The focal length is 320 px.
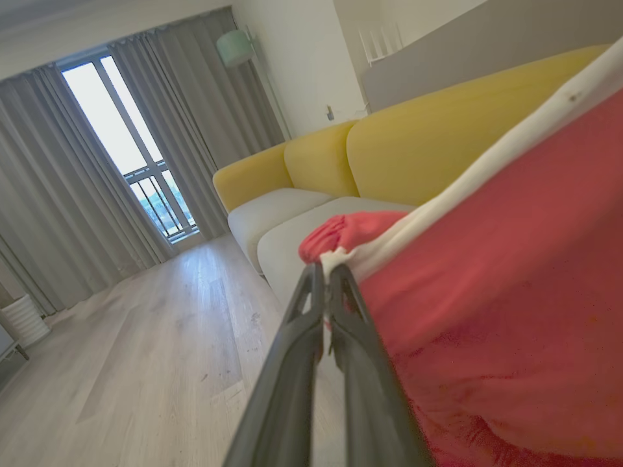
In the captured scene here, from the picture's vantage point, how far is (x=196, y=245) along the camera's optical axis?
3531 millimetres

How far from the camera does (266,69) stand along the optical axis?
3135mm

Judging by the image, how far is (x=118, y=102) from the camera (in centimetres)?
319.2

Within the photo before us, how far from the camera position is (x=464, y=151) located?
2.906ft

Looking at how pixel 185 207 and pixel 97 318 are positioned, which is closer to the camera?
pixel 97 318

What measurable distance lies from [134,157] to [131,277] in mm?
1231

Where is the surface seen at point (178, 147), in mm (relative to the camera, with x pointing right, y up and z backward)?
(-1353, 874, -3306)

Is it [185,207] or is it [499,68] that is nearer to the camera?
[499,68]

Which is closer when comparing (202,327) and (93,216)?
(202,327)

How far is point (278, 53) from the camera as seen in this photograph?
2.65 m

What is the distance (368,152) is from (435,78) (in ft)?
1.28

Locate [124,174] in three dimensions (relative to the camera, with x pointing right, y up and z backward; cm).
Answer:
(-191.0, 60.6, -331.2)

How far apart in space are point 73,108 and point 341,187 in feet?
9.16

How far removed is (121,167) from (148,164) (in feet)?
0.82

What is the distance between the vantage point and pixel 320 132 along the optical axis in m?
1.96

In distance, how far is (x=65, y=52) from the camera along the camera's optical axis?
283.7cm

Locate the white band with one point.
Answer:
(494, 168)

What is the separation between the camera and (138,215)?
3.29 m
